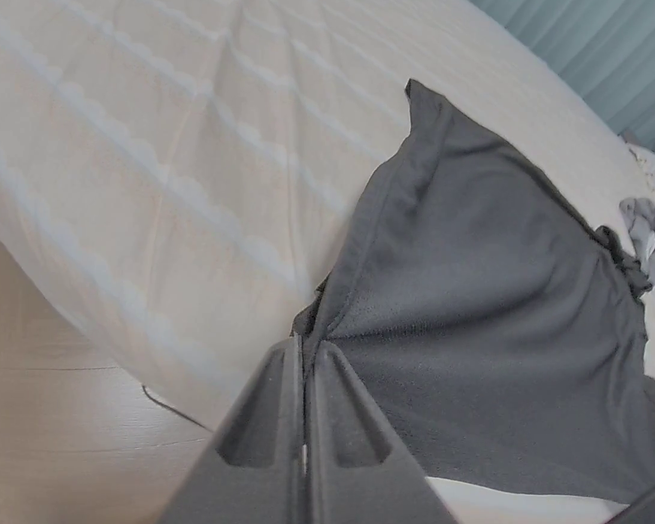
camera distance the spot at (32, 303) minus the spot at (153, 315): 26.6 cm
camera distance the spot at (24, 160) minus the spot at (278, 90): -10.7 cm
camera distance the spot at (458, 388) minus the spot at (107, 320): 4.3 cm
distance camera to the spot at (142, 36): 20.6 cm
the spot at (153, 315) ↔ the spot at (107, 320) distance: 3.5 cm
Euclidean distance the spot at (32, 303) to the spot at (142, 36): 51.8 cm
